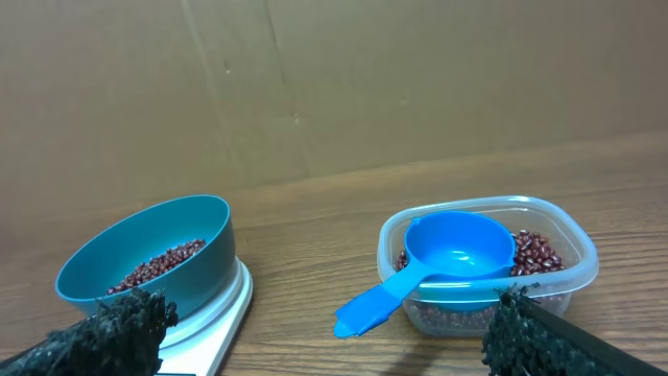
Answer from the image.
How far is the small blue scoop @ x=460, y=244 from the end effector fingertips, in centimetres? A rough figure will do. 25 cm
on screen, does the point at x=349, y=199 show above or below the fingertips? above
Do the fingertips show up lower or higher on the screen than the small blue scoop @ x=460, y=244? lower
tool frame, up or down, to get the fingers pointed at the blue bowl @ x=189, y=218 down
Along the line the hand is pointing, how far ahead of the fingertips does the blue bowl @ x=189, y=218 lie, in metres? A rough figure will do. 0.29 m
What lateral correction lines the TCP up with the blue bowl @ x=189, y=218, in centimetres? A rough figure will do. 18 cm to the left
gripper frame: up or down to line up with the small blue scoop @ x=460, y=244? down
